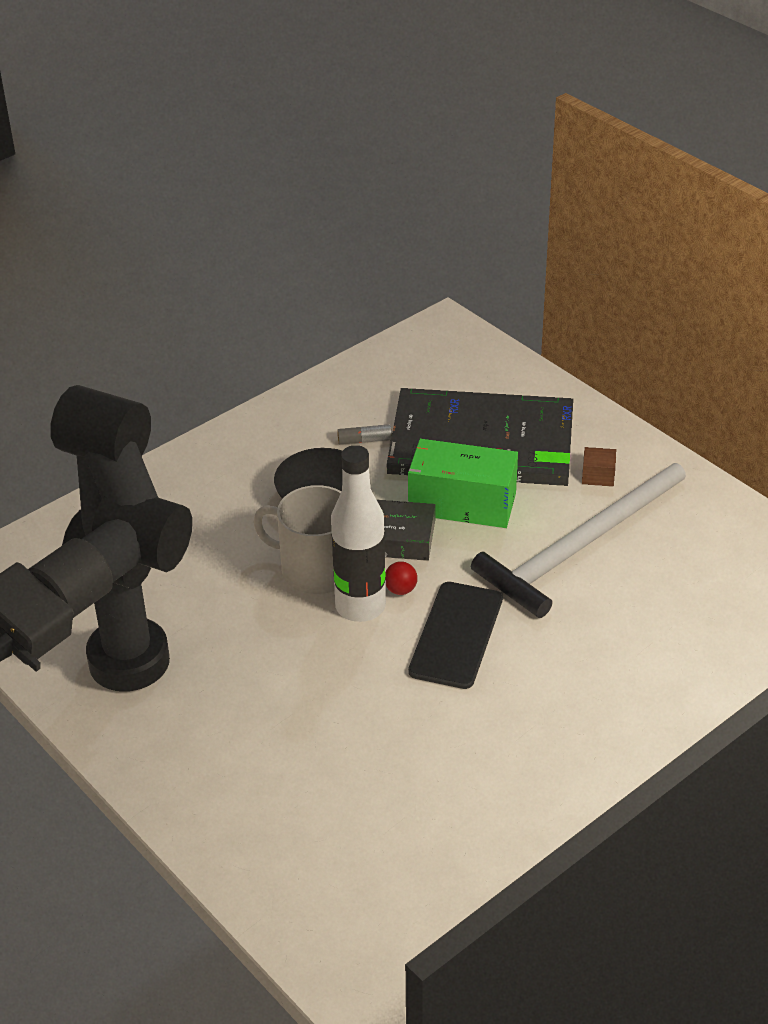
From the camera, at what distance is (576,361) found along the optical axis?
2647 mm

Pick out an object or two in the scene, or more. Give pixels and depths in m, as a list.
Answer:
- book (487, 428): 2.196 m
- phone (456, 635): 1.930 m

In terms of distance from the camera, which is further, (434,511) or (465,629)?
(434,511)

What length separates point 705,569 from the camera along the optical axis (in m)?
2.02

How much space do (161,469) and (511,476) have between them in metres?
0.46

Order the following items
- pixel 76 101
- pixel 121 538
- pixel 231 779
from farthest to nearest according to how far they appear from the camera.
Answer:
pixel 76 101 → pixel 231 779 → pixel 121 538

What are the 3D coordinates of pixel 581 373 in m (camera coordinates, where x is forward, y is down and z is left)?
(2.651, -0.220, -0.313)

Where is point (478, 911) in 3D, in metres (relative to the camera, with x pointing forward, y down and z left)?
(1.327, 0.317, -0.075)

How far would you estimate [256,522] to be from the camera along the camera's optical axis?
2009 mm

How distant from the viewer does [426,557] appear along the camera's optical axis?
203.2cm

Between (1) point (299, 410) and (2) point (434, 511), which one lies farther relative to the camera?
(1) point (299, 410)

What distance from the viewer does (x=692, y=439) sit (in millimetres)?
2514

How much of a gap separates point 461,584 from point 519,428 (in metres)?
0.29

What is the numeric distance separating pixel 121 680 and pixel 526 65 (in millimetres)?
3382

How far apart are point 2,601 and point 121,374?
2.22 meters

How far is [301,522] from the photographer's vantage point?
203.0 cm

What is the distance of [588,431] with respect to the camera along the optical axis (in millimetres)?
2216

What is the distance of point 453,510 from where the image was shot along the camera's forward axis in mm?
2077
